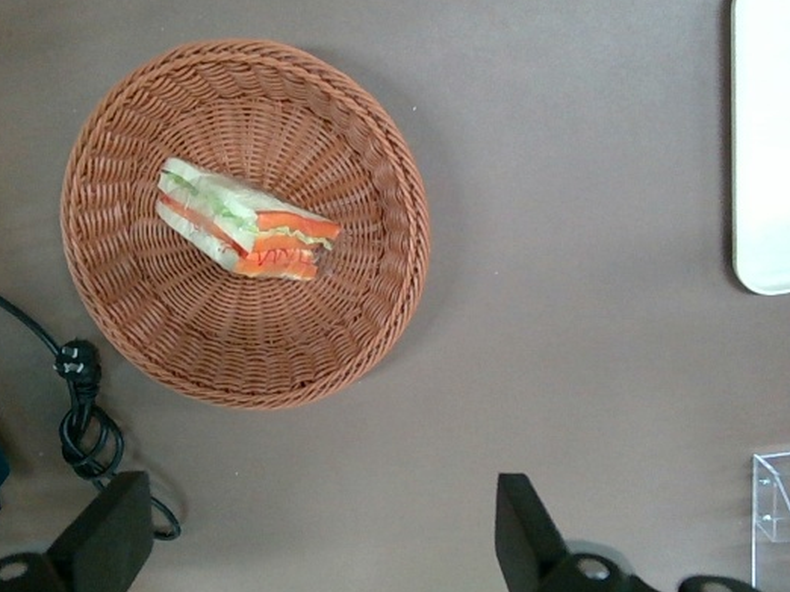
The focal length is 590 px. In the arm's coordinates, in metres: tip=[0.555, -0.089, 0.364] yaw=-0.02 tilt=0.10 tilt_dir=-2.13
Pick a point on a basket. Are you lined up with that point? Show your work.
Basket: pixel (126, 286)
Spot straight below the gripper: (375, 253)
Offset right in the image ≈ -0.215 m
Offset up in the image ≈ -0.026 m
Image right, in the arm's axes = (cos(yaw), sin(yaw)) = (cos(-0.02), sin(-0.02)) = (1.000, -0.020)
Image up, in the arm's axes = (-sin(yaw), cos(yaw)) = (0.020, 1.000)
Move = offset right × image right + offset up × image up = -0.215 × (1.000, -0.020) + (-0.026) × (0.020, 1.000) = (-0.216, -0.022) m
Goal = tip + move = (0.555, -0.089) + (-0.216, -0.022) = (0.339, -0.111) m
Length of the move = √((-0.216)² + (-0.022)²) = 0.217 m
Lined up (within 0.02 m)? 0.217 ≥ 0.02, so no
